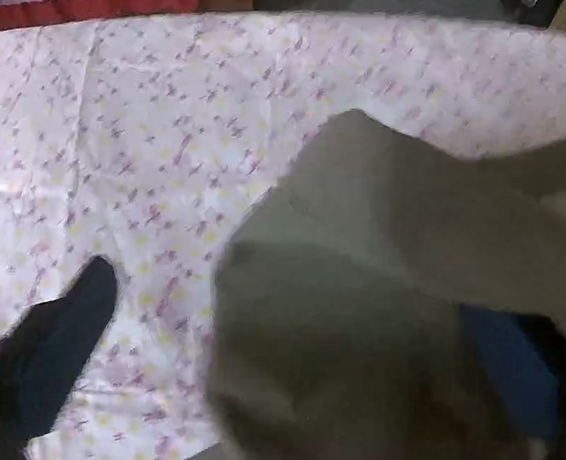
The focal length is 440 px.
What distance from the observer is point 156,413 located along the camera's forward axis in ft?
0.482

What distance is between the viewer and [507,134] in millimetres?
193

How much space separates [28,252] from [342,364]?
0.132 meters

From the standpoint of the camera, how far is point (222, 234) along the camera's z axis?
17.3 cm

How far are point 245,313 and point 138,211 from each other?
0.215 ft

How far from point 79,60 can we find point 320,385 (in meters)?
0.195

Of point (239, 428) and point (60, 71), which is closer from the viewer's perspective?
point (239, 428)

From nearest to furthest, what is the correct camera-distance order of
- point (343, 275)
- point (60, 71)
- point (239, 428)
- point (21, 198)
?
1. point (239, 428)
2. point (343, 275)
3. point (21, 198)
4. point (60, 71)

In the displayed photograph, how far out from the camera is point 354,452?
0.376 ft

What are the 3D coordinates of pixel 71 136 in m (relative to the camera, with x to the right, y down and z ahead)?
(-0.100, -0.040, 0.186)

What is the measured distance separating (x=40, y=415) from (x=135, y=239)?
10.8 cm

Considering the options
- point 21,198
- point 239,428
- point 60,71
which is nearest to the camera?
point 239,428

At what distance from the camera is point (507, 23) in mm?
1220

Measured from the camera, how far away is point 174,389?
0.151 metres

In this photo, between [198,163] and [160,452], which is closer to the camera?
[160,452]

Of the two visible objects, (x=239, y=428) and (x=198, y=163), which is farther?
(x=198, y=163)

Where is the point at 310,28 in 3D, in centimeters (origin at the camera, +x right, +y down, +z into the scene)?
(1.5, -10.6, 21.5)

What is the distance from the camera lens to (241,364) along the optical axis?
134 millimetres

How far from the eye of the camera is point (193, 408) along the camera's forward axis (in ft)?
0.487

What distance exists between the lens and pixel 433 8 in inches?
48.35

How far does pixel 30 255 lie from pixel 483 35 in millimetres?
261

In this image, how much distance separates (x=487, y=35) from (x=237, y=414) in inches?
9.09

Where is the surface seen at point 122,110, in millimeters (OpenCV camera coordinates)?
(-76, -54, 192)
